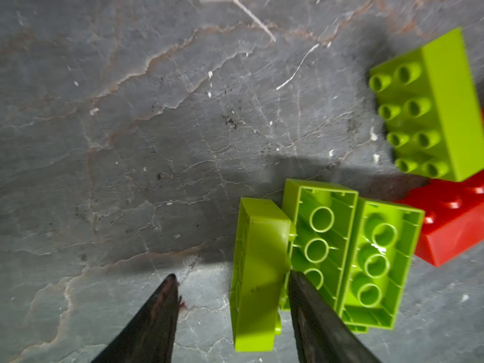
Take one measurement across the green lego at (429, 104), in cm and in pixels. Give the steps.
Actual size: about 6.3 cm
Opposite edges: (412, 51), (455, 181)
Size in pixels = sqrt((455 - 412)^2 + (181 - 51)^2) = 137 px
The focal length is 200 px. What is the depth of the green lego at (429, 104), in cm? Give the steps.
Depth = focal length * actual size / size in pixels = 200 * 6.3 / 137 = 9.2 cm
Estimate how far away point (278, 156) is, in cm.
11.9
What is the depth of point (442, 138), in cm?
9.7
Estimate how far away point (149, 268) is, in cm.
12.1
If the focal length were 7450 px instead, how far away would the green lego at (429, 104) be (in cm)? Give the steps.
Depth = focal length * actual size / size in pixels = 7450 * 6.3 / 137 = 342.6 cm
